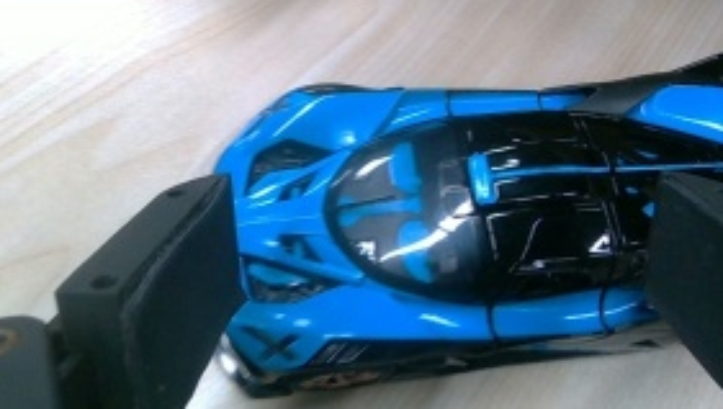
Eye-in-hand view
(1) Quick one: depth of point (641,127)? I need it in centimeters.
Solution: 13 centimeters
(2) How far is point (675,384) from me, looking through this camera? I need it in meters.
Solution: 0.13 meters
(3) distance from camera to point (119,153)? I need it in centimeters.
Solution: 15 centimeters
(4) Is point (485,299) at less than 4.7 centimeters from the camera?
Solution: No
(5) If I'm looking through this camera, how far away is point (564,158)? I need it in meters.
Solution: 0.12 meters
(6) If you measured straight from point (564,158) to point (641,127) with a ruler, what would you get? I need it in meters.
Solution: 0.03 meters
